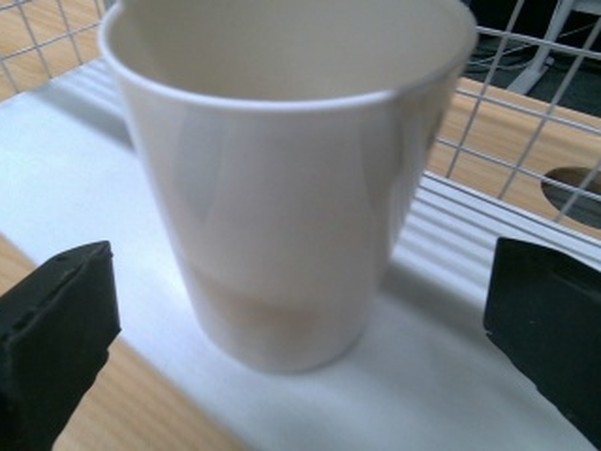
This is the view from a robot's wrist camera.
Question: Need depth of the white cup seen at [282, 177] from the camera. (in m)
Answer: 0.068

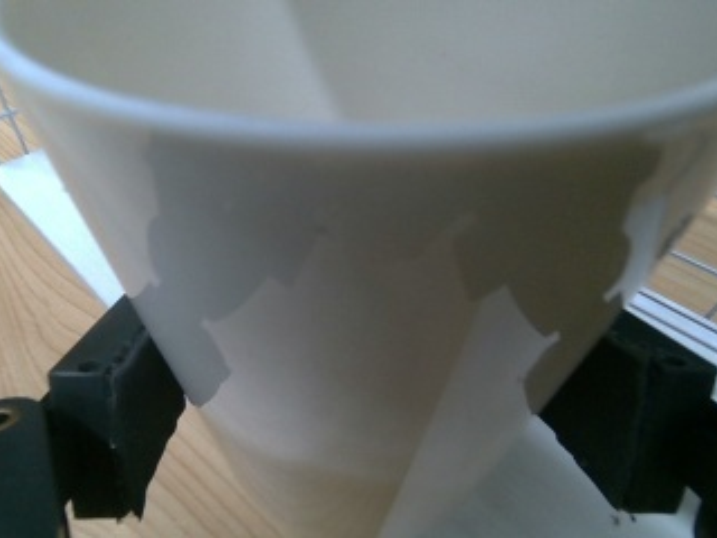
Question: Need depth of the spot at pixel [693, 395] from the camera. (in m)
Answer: 0.070

